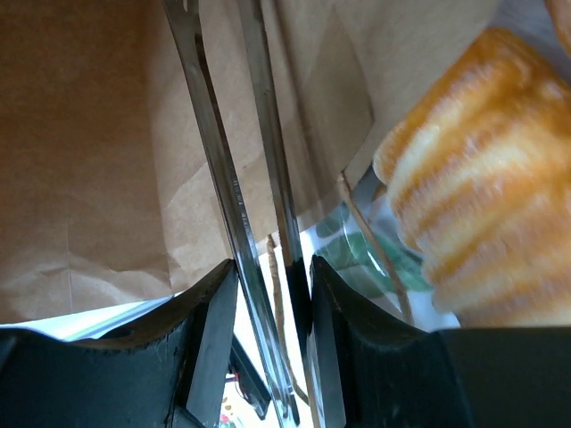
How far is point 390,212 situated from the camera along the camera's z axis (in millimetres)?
152

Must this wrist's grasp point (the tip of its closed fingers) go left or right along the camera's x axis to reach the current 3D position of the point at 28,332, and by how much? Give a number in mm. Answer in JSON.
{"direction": "left", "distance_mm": 20}

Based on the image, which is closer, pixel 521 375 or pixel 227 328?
pixel 521 375

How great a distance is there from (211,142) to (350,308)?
3.38 inches

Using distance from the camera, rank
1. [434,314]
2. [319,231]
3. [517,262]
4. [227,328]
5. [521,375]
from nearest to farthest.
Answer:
[521,375]
[517,262]
[227,328]
[434,314]
[319,231]

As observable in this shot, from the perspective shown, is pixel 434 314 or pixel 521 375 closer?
pixel 521 375

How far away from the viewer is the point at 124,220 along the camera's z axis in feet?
0.832

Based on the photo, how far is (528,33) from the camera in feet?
0.290

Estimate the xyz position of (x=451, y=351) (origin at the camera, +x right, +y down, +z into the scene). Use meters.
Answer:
(0.015, 0.012, 0.032)

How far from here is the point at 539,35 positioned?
87mm

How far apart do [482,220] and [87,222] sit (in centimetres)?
24.3

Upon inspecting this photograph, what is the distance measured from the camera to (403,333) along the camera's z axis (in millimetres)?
69

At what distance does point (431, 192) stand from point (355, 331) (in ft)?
0.123

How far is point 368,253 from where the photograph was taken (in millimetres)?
173

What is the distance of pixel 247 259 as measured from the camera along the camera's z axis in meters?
0.136

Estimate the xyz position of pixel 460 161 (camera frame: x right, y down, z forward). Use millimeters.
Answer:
(38, -12, 76)

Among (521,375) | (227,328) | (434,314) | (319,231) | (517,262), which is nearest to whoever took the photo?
(521,375)

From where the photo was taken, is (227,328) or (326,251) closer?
(227,328)

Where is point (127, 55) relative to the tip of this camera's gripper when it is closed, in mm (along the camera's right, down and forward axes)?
(-111, -136, 105)

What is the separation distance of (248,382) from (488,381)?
1.526ft

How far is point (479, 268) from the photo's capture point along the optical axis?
76 mm

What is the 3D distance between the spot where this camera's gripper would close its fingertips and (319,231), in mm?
46

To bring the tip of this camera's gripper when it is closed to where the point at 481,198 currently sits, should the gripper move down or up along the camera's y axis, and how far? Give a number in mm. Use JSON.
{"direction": "up", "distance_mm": 23}

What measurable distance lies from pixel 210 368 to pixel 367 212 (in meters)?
0.103

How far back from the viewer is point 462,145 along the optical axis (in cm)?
7.6

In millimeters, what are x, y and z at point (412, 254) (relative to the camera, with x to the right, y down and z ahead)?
(53, 16, 148)
